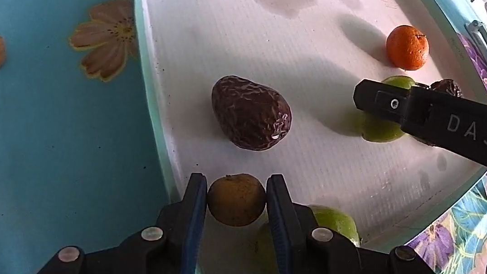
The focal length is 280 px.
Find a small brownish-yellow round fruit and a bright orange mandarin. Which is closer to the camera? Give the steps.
Small brownish-yellow round fruit: pixel (236, 198), depth ≈ 11.5 cm
Bright orange mandarin: pixel (406, 46), depth ≈ 18.6 cm
Comparison: 11.5 < 18.6
Closer: small brownish-yellow round fruit
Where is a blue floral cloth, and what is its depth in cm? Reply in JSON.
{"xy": [24, 106], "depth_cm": 14.2}
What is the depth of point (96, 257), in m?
0.07
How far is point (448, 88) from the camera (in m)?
0.17
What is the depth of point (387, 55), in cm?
21.2
